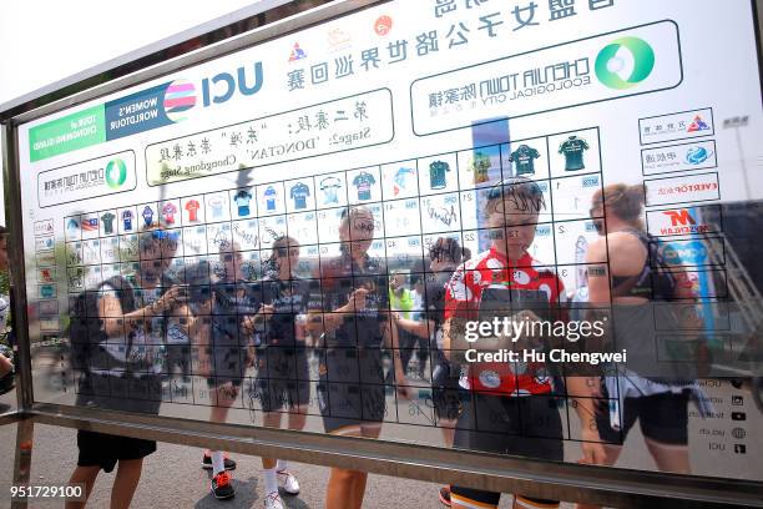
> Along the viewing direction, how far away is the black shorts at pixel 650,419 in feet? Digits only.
8.9
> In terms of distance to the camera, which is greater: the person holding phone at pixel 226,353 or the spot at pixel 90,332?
spot at pixel 90,332
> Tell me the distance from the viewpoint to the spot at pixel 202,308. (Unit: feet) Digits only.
12.9
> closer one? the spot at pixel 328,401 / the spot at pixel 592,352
spot at pixel 592,352
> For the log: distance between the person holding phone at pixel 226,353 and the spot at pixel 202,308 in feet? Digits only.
1.0
